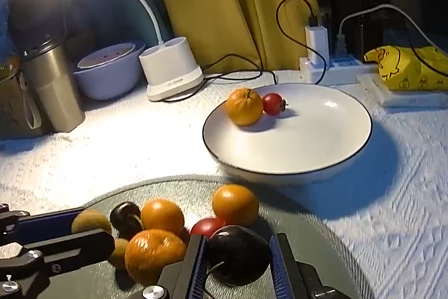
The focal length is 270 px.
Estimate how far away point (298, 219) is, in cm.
21.2
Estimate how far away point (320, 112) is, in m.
0.32
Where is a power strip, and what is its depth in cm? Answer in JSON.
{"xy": [344, 71], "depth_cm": 37.8}
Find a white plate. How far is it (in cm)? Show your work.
Position in the image: (324, 128)
Edges: (203, 140), (371, 127)
Size in pixels = sqrt((371 - 203)**2 + (140 - 127)**2) = 169 px
True size ~ 17.2 cm
Depth = focal length * true size / size in pixels = 270 * 17.2 / 169 = 27.5 cm
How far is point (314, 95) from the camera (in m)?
0.33
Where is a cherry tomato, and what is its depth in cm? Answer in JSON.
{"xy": [275, 104], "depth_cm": 31.9}
